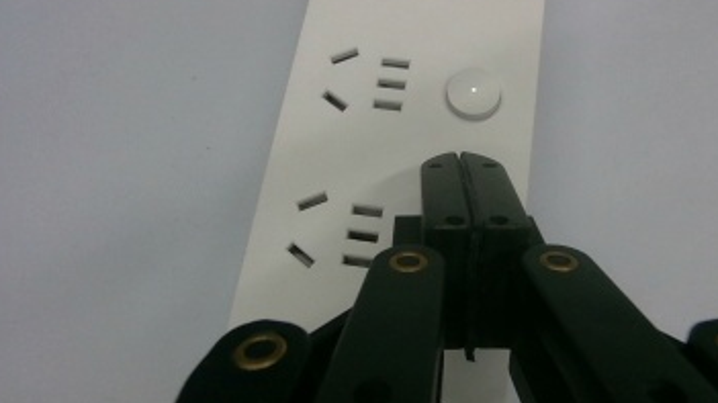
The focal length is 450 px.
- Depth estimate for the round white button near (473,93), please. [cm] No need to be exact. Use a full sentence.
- From the lens, the round white button near (473,93) is about 12 cm away.
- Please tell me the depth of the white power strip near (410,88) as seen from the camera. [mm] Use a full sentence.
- Along the camera's viewing axis, the white power strip near (410,88) is 121 mm out.
